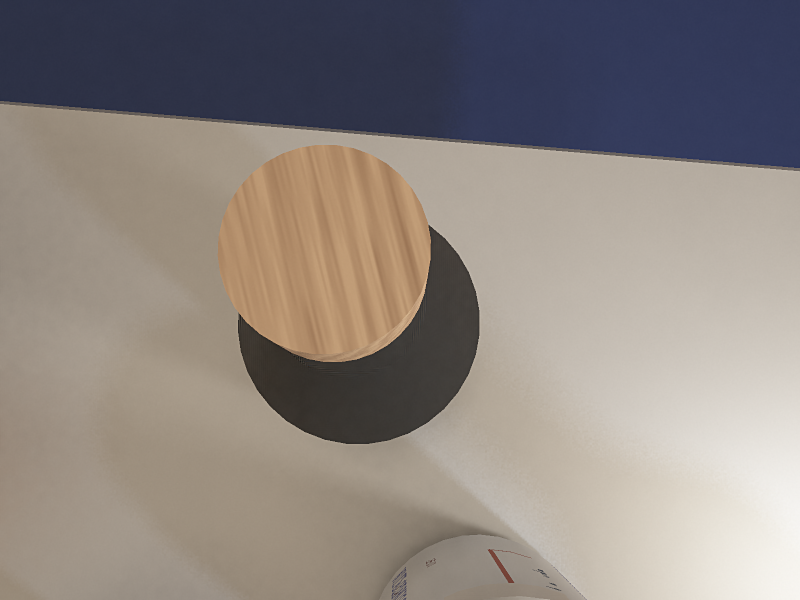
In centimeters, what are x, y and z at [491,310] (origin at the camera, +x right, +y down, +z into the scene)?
(3.7, 0.4, 35.2)

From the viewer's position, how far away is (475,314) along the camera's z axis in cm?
20.9

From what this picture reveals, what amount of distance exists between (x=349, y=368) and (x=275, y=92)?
3.161ft

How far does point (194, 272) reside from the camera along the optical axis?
13.98 inches

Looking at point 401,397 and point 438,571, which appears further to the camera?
point 438,571

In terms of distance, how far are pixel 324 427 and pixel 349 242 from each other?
0.089 metres

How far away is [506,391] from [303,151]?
239 mm

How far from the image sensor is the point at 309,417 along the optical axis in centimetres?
19.8

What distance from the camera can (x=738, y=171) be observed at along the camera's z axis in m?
0.360

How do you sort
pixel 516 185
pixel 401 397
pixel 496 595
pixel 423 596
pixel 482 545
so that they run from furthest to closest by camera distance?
pixel 516 185, pixel 482 545, pixel 423 596, pixel 496 595, pixel 401 397

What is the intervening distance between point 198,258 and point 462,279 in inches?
7.09

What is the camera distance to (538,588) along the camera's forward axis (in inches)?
9.14

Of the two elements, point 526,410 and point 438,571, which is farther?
point 526,410

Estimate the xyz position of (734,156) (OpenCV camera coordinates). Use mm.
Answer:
(409, -175, 1053)

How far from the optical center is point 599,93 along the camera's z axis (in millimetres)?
1064

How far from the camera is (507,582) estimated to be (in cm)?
23.7

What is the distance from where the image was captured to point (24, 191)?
360 mm
